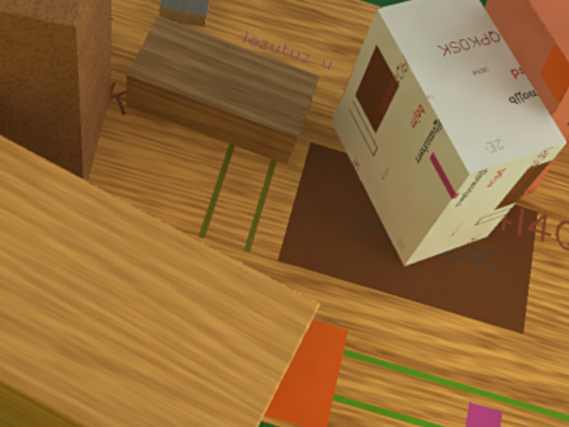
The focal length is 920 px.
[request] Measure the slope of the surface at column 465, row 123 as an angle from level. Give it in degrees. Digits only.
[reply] 0
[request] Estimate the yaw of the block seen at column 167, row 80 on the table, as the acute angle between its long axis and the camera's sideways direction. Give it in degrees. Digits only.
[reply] 18
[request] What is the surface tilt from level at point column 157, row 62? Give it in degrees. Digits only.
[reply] 0
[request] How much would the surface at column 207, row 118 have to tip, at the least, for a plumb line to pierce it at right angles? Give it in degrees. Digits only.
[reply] 90
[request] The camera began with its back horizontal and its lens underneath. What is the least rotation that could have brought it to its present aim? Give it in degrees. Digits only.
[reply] 28
